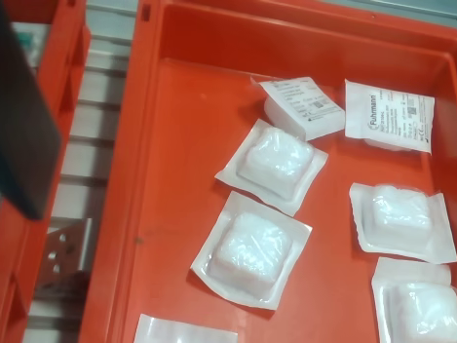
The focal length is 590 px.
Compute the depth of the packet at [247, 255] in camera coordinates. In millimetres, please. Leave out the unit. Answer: 429
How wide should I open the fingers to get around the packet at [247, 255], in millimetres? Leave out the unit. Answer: 69
